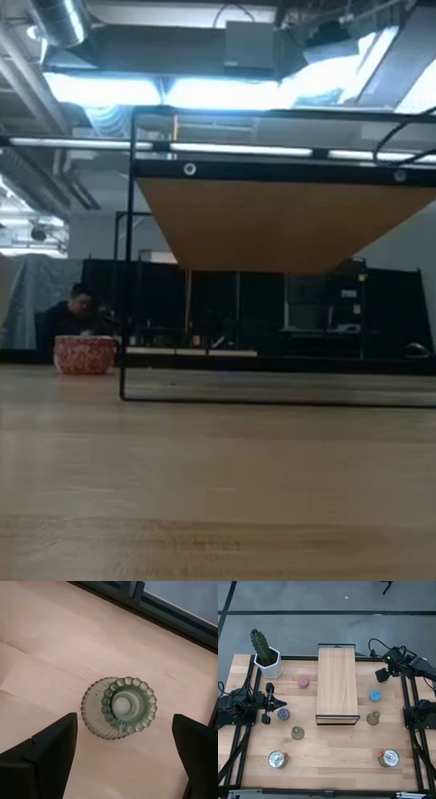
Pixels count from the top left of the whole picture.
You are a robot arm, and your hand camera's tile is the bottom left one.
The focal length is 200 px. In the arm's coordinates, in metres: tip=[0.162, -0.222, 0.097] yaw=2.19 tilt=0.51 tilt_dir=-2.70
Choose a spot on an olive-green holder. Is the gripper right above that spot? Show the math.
Olive-green holder: pixel (119, 707)
Going straight down, the gripper lands at: (121, 722)
Offset right in the picture ≈ -0.001 m
Offset up in the picture ≈ 0.011 m
Picture right, in the arm's axes = (cos(yaw), sin(yaw)) = (cos(2.19), sin(2.19)) = (-0.580, 0.814)
Picture up, in the arm's axes = (-sin(yaw), cos(yaw)) = (-0.814, -0.580)
Move = offset right * picture right + offset up * picture up = -0.001 * (-0.580, 0.814) + 0.011 * (-0.814, -0.580) = (-0.008, -0.007) m
New position = tip + move = (0.162, -0.222) + (-0.008, -0.007) = (0.154, -0.229) m
Length of the move = sqrt((-0.008)^2 + (-0.007)^2) = 0.011 m
Lined up (within 0.02 m)? 0.011 < 0.02, so yes
